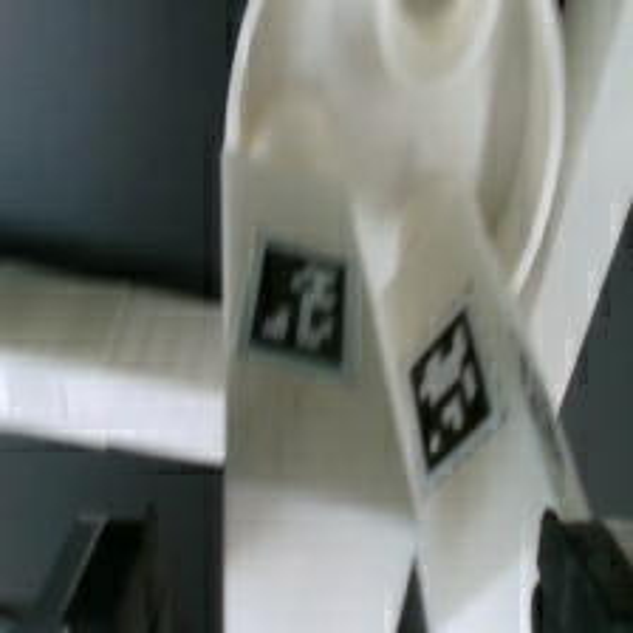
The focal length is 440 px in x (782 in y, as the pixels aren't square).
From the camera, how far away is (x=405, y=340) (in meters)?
0.146

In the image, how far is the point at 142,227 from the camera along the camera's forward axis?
0.607 feet

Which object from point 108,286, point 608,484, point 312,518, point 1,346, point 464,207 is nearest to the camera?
point 312,518

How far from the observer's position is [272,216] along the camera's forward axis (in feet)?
0.386

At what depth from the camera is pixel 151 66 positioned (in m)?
0.162

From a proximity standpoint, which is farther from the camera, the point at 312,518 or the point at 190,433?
the point at 190,433

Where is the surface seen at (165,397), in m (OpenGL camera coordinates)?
(-0.061, -0.019, -0.175)

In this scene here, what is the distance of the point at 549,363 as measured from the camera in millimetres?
165

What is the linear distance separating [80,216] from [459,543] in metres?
0.160

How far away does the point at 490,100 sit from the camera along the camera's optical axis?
15.5 centimetres

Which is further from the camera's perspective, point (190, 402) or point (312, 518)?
point (190, 402)

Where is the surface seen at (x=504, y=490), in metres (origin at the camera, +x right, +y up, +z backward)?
(0.046, -0.025, -0.111)

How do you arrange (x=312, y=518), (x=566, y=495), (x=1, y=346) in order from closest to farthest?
(x=312, y=518) < (x=566, y=495) < (x=1, y=346)

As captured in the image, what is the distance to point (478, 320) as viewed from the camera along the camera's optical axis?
0.127 metres

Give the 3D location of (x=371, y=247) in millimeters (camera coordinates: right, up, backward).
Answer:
(20, 14, -176)

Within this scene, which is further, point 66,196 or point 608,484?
point 608,484

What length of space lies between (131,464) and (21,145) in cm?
10.3

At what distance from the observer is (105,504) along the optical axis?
24.4 cm

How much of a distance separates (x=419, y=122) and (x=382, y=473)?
0.310 ft

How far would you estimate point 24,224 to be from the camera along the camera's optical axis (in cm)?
18.5

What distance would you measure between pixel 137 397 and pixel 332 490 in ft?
0.389

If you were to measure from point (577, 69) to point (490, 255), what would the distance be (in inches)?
1.62

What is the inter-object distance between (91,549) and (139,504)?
7.26 inches
